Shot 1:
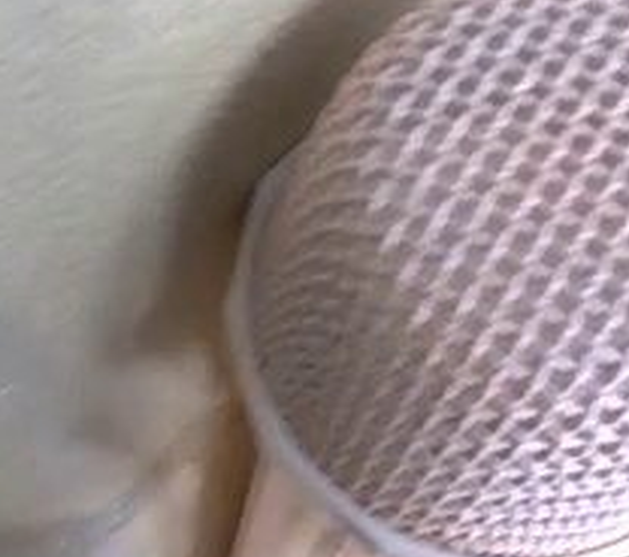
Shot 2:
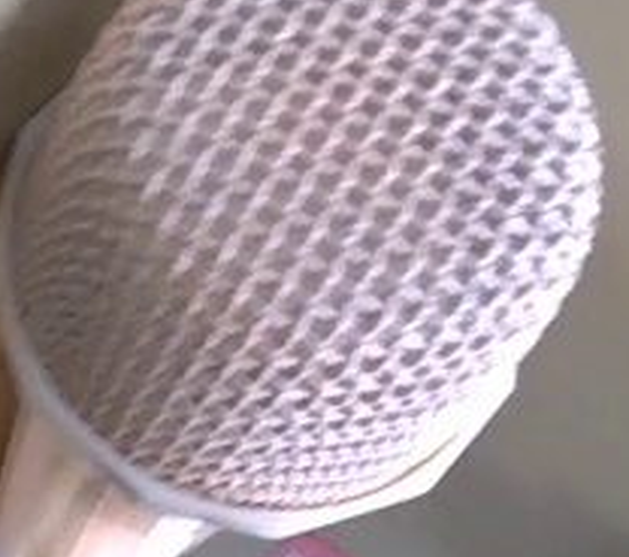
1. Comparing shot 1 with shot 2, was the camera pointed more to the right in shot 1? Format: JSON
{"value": "no"}
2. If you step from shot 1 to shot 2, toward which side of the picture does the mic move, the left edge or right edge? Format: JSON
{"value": "left edge"}
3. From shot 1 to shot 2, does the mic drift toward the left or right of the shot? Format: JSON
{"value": "left"}
